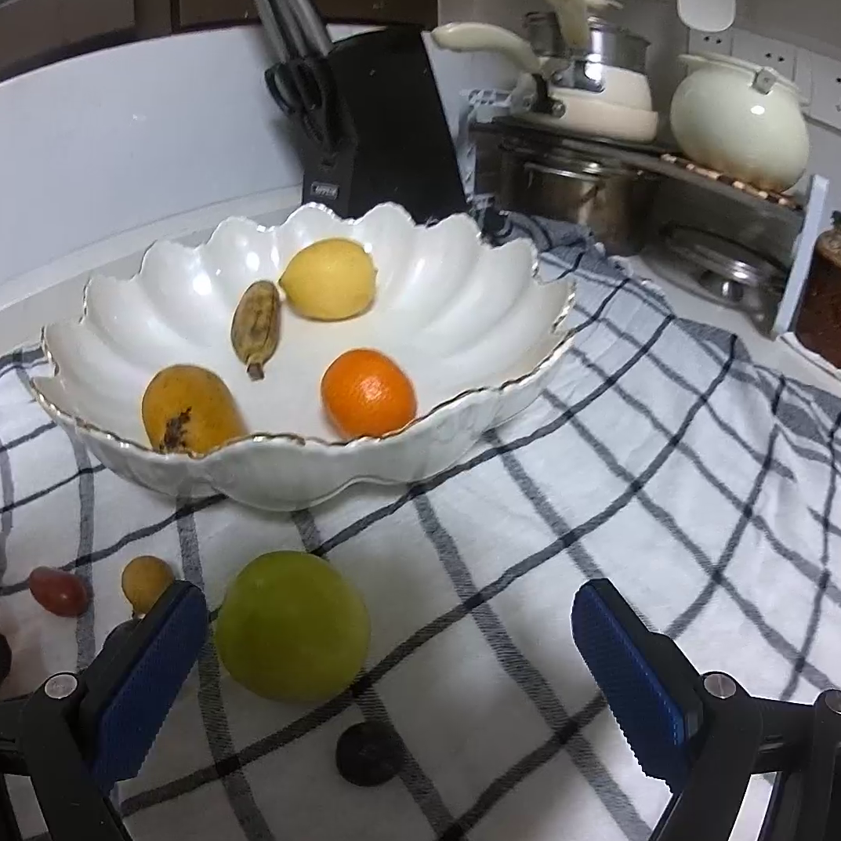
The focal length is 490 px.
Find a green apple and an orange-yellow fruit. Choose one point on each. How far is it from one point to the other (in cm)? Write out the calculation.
Green apple: at (292, 624), depth: about 12.7 cm
Orange-yellow fruit: at (366, 393), depth: about 20.1 cm
Offset in the image plane: about 7.4 cm
Depth offset = 20.1 - 12.7 = 7.4 cm
Total distance = sqrt(offset in the image plane^2 + depth offset^2) = sqrt(7.4^2 + 7.4^2) = 10.5 cm
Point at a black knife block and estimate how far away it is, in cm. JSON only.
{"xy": [392, 150], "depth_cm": 37.3}
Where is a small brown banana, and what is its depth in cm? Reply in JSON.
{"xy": [257, 319], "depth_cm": 28.2}
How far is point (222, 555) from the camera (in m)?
0.192
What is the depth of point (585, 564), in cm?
18.6
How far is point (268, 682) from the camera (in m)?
0.125
